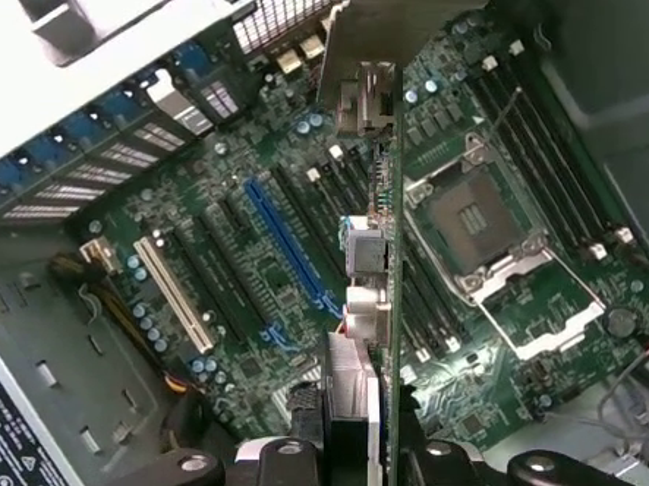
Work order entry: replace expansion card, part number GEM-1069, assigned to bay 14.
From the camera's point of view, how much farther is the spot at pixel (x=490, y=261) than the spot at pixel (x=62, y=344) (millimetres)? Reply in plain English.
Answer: The spot at pixel (x=490, y=261) is farther by 90 mm.
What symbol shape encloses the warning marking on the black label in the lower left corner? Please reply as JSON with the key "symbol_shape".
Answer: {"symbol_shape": "triangle"}
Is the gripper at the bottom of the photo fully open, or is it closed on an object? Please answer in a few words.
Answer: Closed on an object
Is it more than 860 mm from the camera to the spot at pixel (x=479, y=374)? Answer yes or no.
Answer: no
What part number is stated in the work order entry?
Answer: The part number stated is GEM-1069.
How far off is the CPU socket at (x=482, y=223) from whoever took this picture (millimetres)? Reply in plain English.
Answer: 394 mm, roughly.
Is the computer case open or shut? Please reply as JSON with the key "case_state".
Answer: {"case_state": "open"}
